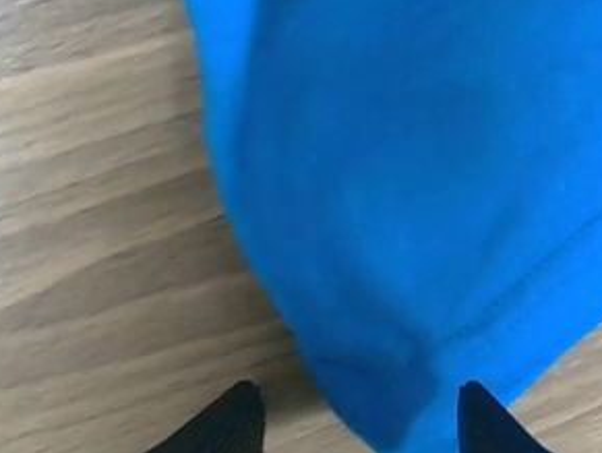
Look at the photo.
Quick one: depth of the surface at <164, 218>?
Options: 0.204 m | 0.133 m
0.133 m
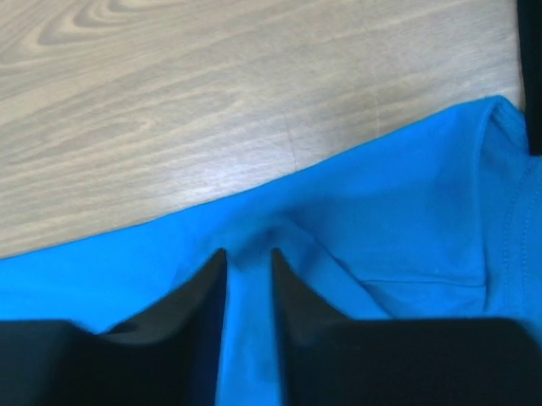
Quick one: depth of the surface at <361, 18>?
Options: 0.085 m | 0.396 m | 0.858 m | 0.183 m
0.183 m
